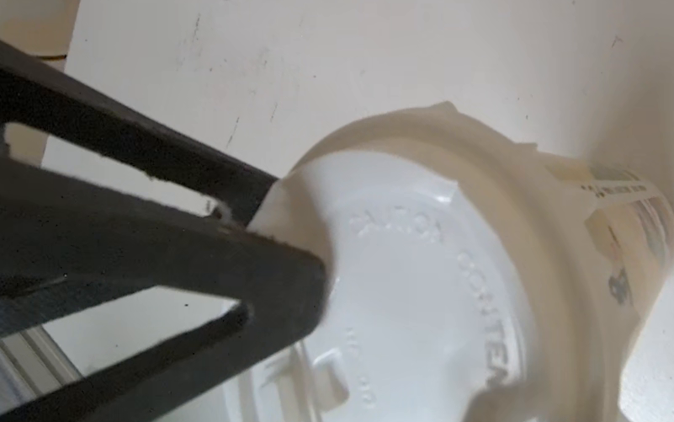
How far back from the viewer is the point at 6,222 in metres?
0.091

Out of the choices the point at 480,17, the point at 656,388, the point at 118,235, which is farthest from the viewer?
the point at 480,17

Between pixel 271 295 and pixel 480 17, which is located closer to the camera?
pixel 271 295

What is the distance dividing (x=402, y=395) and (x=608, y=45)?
7.71 inches

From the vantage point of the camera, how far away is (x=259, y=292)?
117 mm

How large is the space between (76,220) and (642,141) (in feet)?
0.736

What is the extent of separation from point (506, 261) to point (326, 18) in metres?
0.283

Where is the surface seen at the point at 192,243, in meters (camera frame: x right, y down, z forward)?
(-0.023, 0.005, 0.106)

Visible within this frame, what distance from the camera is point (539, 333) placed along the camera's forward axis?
0.322 feet

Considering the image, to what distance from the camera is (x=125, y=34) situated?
1.617 ft

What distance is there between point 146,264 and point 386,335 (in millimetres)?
47

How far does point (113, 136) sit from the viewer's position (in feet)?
0.415

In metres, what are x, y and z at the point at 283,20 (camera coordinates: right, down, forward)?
(-0.031, -0.116, 0.378)

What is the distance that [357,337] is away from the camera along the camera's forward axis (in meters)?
0.127

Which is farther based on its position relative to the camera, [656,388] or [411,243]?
[656,388]

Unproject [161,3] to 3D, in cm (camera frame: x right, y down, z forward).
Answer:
(-12.5, -14.8, 46.1)

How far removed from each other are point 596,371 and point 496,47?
0.681 feet

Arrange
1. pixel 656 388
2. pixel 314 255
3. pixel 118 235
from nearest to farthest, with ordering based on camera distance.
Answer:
pixel 118 235
pixel 314 255
pixel 656 388

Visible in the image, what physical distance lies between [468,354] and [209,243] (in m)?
0.050

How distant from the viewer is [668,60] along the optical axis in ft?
0.728

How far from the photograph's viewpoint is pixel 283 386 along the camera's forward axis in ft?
0.462

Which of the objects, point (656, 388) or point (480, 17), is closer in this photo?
point (656, 388)

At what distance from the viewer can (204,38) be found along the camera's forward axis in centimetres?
43.0
